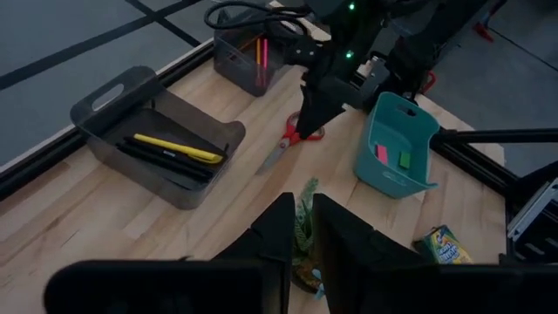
How far should you strafe to line up with the yellow pen seen at (200, 155)? No need to be exact.
Seen from the wrist camera, the yellow pen seen at (200, 155) is offset from the fingertips by 14 cm left.
The yellow pen seen at (200, 155) — how far ahead of the fingertips along the approach axis? No need to be exact.
Along where the gripper points, the separation between its tips and the yellow pen seen at (200, 155) is 32 cm.
